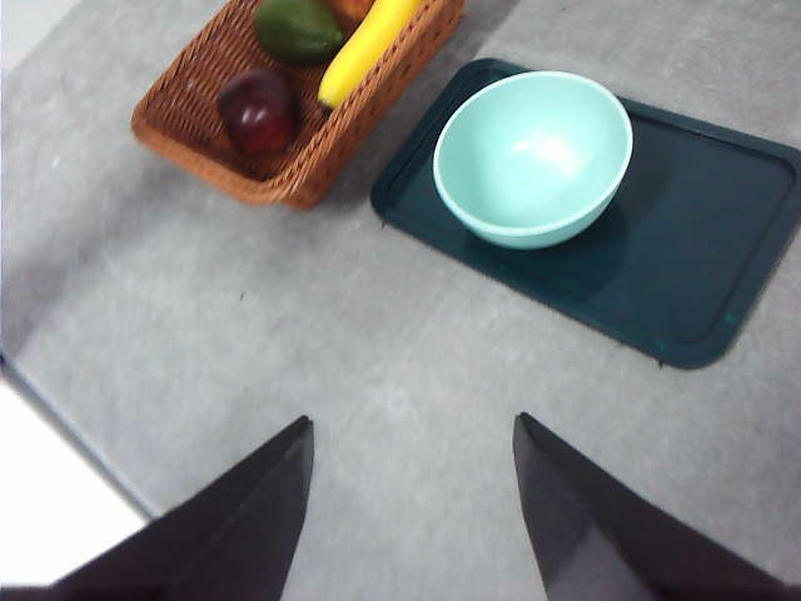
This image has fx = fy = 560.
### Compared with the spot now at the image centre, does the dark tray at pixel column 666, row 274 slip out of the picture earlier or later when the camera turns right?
later

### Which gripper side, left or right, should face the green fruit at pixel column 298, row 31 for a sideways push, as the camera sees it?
left

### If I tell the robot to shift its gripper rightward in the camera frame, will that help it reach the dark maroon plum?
no

